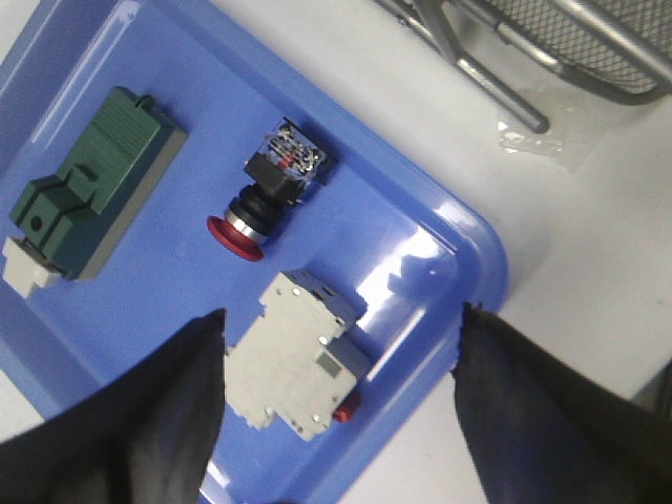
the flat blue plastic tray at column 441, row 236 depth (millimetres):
279
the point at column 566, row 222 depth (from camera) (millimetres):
270
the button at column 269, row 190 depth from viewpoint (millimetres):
281
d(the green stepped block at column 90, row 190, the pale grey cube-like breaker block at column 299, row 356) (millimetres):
164
